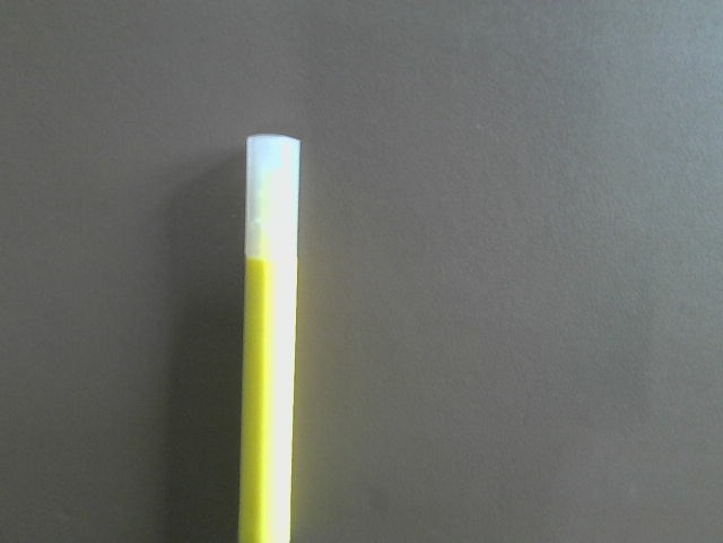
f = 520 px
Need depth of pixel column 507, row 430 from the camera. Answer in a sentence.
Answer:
The camera is separated from pixel column 507, row 430 by 175mm.
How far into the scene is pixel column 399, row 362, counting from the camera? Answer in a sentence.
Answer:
Pixel column 399, row 362 sits 170mm from the camera.
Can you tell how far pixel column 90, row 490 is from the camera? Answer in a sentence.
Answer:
Pixel column 90, row 490 has a depth from the camera of 168mm.
